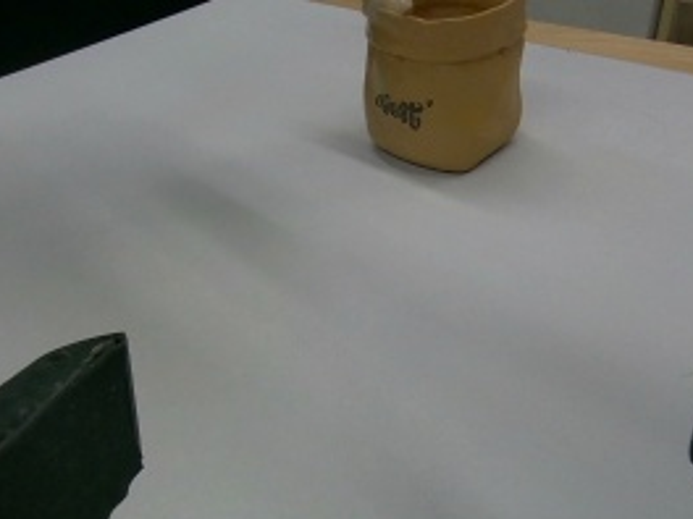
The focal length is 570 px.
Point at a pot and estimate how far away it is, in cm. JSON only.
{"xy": [444, 100], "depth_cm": 27.4}
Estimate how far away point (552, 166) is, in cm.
29.4
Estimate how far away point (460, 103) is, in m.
0.274
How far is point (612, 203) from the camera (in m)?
0.263
